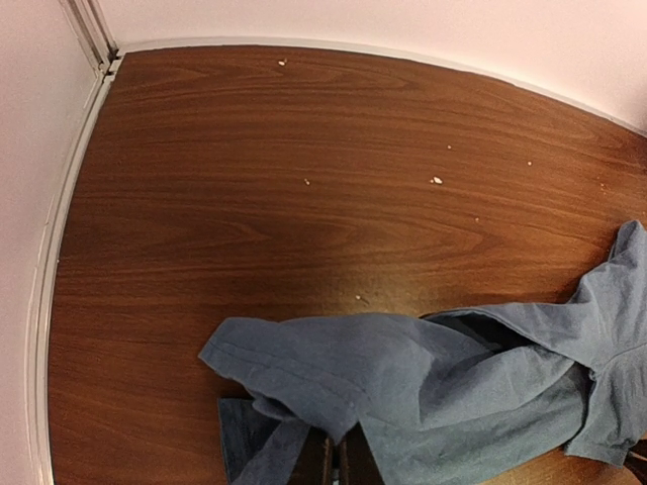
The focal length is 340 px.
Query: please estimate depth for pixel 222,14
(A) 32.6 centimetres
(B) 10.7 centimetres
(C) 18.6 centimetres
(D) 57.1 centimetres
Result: A
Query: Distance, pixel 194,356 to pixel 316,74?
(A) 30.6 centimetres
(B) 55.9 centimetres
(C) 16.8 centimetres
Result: A
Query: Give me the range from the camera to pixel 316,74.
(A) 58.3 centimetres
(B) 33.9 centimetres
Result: B
